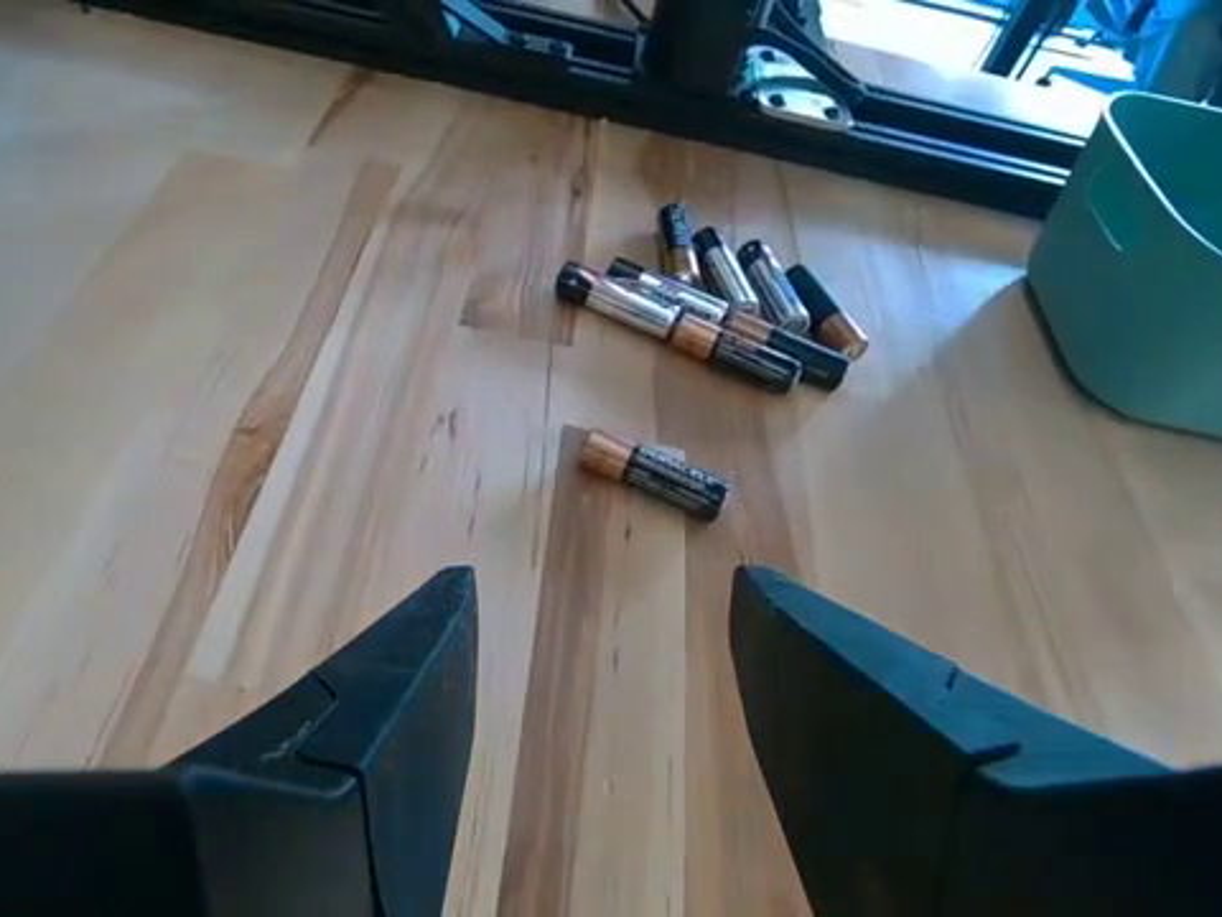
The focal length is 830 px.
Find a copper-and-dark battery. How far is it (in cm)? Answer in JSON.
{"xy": [650, 469], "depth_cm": 26.8}
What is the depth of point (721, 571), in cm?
25.8
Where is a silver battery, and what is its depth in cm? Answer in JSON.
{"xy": [785, 314], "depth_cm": 33.5}
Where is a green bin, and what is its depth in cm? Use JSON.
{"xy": [1169, 238], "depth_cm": 30.0}
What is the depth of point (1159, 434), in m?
0.341
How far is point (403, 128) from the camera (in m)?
0.389
